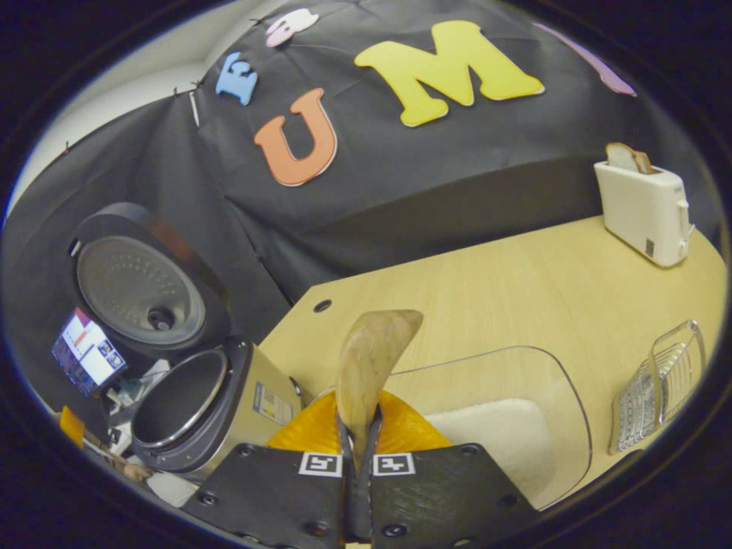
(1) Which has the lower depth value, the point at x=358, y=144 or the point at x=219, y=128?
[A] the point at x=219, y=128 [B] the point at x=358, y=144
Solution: B
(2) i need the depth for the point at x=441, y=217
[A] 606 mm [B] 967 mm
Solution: A
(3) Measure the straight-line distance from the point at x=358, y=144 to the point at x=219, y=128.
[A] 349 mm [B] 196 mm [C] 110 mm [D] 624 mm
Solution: D
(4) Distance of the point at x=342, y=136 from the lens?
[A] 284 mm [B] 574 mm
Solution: B
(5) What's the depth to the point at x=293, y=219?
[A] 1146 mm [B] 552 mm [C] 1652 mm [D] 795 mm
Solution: D
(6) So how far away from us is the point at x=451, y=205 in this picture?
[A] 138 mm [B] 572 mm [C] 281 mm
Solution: B
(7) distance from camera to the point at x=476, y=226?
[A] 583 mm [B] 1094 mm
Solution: A
